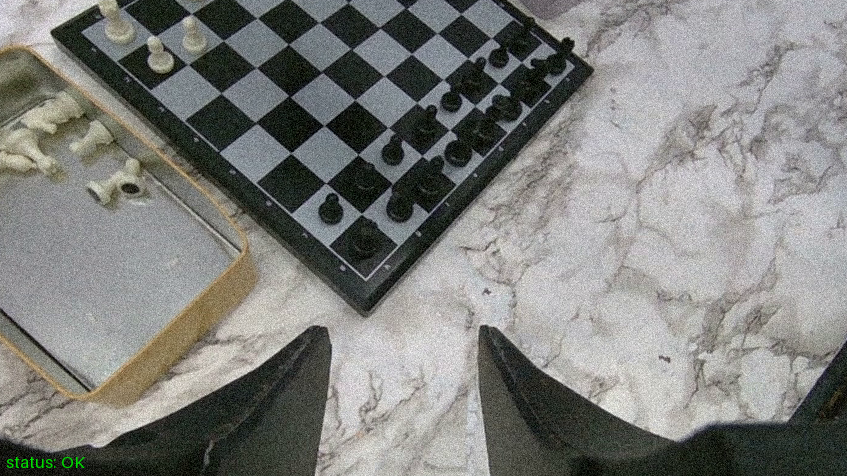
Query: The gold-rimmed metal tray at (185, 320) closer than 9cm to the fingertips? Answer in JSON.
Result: {"result": false}
